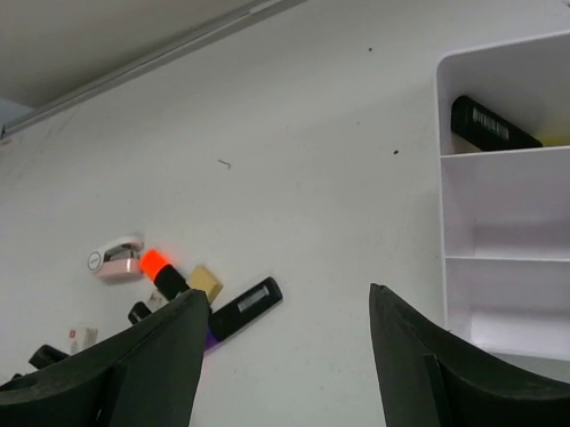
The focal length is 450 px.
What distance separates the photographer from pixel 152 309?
1.505ft

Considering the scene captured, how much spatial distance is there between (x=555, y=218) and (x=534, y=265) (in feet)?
0.286

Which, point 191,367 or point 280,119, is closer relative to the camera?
point 191,367

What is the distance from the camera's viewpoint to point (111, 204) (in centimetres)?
55.8

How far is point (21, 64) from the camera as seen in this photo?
68.4cm

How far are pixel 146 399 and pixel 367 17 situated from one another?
427mm

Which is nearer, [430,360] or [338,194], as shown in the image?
[430,360]

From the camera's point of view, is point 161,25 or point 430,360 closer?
point 430,360

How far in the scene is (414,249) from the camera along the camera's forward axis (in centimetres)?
34.8

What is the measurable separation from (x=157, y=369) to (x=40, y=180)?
2.135 ft

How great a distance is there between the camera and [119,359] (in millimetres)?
87

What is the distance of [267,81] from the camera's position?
0.482 m

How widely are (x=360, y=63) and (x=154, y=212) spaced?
272mm

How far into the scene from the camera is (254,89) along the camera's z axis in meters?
0.489

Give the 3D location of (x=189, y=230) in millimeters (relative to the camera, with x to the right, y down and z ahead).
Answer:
(-100, 18, 478)

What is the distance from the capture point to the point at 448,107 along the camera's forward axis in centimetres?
25.5

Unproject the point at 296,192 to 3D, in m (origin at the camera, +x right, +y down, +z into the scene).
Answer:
(0.011, -0.019, 0.422)
